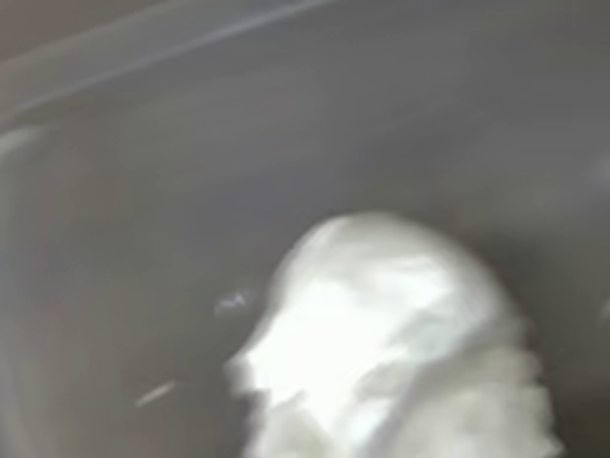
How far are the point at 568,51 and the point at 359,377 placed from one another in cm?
12.7

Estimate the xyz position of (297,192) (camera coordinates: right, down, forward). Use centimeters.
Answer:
(-0.2, -1.1, 24.6)

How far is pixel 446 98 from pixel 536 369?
86mm

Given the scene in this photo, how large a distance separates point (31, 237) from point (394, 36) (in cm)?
12.8

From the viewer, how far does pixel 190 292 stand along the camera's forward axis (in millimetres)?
239

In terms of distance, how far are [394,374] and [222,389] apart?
58mm

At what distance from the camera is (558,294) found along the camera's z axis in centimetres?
24.1

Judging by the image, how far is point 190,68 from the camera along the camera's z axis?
0.251 metres

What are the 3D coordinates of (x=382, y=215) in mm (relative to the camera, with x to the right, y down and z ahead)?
(23, -4, 244)

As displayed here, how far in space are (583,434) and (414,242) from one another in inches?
3.02

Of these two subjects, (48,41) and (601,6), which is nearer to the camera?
(48,41)

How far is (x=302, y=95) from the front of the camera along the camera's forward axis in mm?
251

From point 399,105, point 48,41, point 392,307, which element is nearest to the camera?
point 392,307

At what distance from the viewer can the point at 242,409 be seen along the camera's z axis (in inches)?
9.13

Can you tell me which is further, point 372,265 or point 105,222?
point 105,222

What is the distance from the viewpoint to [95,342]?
0.775 feet

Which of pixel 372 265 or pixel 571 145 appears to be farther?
pixel 571 145

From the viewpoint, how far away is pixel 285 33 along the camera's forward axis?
9.95 inches

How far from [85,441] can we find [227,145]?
97mm

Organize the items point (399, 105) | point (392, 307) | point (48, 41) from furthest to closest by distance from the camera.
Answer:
point (399, 105) → point (48, 41) → point (392, 307)

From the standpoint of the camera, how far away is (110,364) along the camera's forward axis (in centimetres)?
23.5

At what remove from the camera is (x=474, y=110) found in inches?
9.86

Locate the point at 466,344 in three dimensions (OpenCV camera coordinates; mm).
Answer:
(41, 30, 209)
